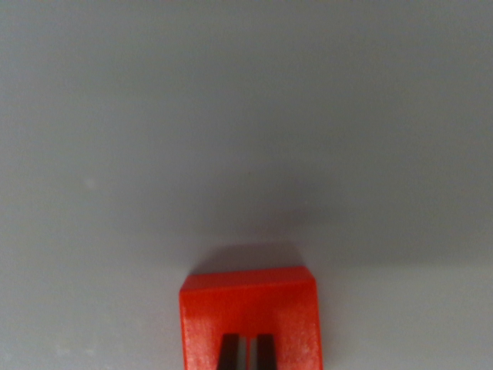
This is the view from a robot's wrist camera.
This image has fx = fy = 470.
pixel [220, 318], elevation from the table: 0.9 in
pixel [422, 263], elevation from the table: 0.0 in
